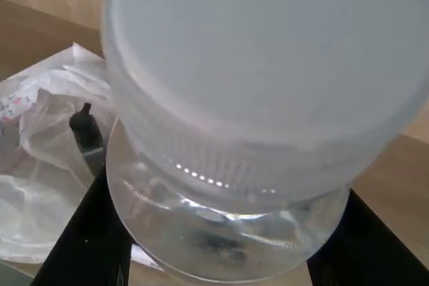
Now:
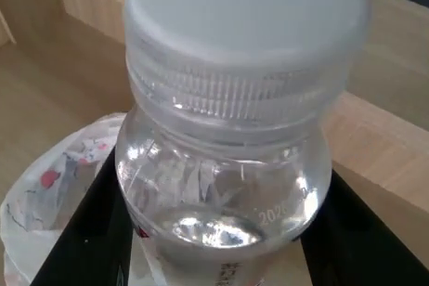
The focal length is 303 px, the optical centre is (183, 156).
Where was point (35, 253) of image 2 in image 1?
out of view
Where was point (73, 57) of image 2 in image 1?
out of view
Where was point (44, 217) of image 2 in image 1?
out of view
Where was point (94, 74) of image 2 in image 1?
[5, 42]
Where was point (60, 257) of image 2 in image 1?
on the gripper
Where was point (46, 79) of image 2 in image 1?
out of view
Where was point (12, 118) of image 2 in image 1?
out of view
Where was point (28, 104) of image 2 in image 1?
out of view
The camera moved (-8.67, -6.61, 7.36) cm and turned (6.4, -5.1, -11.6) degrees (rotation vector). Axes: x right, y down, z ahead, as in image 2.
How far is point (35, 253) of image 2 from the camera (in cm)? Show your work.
Same point in image 1: out of view, so can't triangulate
Estimated depth ≈ 35.4 cm
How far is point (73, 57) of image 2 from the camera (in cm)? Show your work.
Same point in image 1: out of view, so can't triangulate
Estimated depth ≈ 62.9 cm
